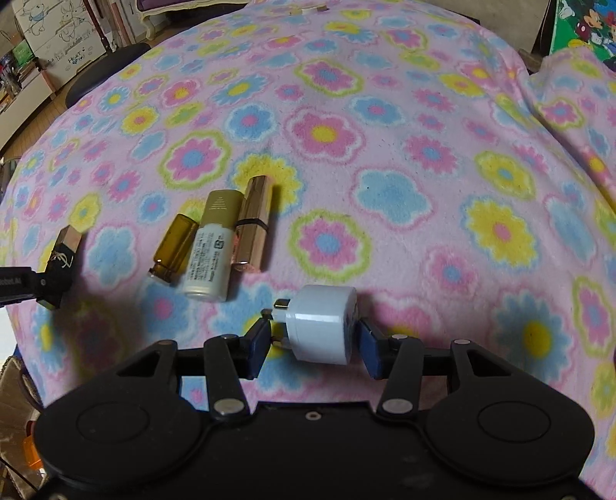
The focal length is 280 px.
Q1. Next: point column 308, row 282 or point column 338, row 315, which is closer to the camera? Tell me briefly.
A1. Point column 338, row 315 sits closer.

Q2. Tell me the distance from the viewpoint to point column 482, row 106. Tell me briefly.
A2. 25.0 centimetres from the camera.

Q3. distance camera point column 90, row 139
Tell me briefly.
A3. 30.3 centimetres or so.

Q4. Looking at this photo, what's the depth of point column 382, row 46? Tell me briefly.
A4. Maybe 31.3 centimetres.

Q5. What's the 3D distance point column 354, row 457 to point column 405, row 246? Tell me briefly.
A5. Straight line: 15.9 centimetres.

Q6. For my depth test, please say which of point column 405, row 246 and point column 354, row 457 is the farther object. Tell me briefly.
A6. Point column 405, row 246, it's more distant.

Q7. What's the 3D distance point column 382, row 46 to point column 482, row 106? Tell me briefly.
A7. Straight line: 16.6 centimetres.

